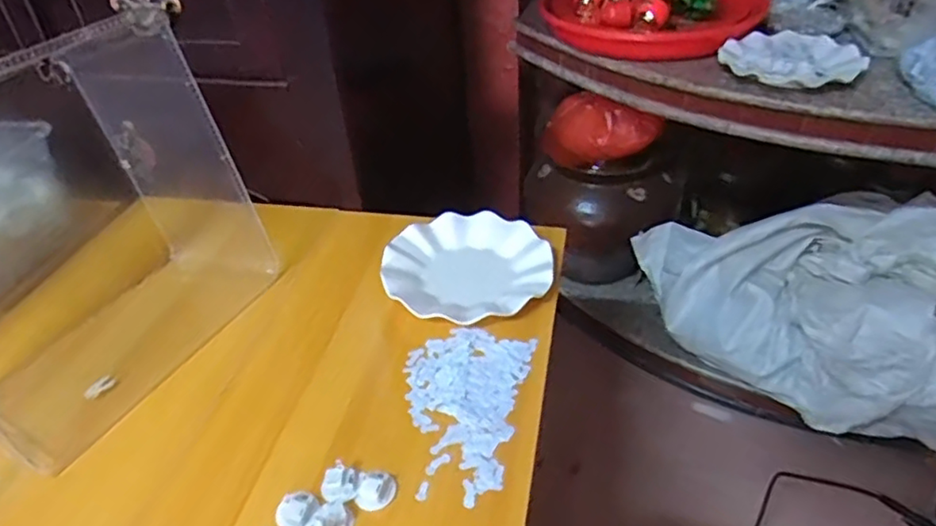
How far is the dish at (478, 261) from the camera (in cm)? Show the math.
Edge pixels: (380, 270), (554, 265)
Actual size ≈ 19.7 cm
Apparent size = √((554 - 380)² + (270 - 265)²) = 174 px
Focal length ≈ 630 px
Distance from the camera = focal length × actual size / apparent size = 630 × 19.7 / 174 = 71.3 cm
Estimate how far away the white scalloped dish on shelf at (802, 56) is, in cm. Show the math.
Edge pixels: (718, 51), (869, 66)
Actual size ≈ 21.9 cm
Apparent size = √((869 - 718)² + (66 - 51)²) = 152 px
Distance from the camera = focal length × actual size / apparent size = 630 × 21.9 / 152 = 90.8 cm
